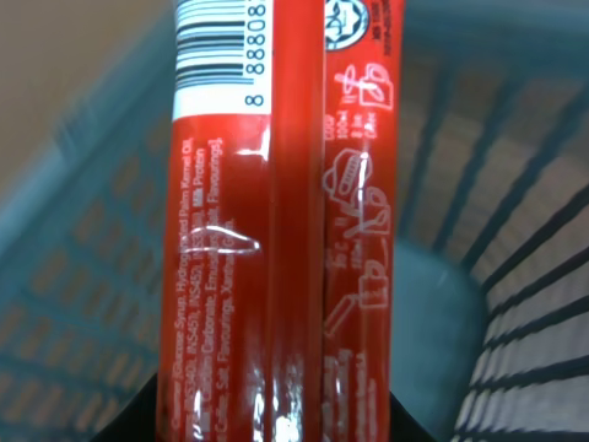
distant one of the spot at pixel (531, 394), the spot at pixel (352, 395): The spot at pixel (531, 394)
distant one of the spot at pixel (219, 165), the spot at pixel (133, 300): The spot at pixel (133, 300)
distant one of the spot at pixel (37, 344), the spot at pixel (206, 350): The spot at pixel (37, 344)
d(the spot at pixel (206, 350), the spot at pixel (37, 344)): 21.6 cm
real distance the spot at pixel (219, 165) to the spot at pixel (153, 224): 22.4 cm
